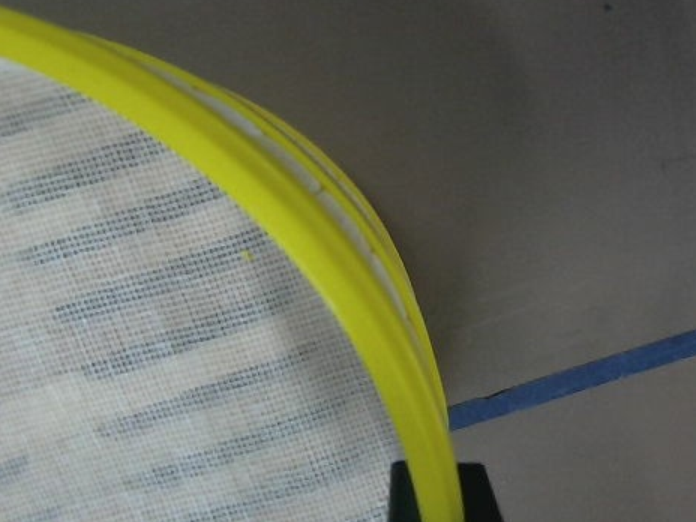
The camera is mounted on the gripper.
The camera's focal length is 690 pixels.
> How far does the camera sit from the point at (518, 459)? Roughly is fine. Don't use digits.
Twenty-six centimetres.
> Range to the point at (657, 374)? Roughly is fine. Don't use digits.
Twenty-five centimetres.
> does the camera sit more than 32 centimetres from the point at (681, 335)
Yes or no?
No.
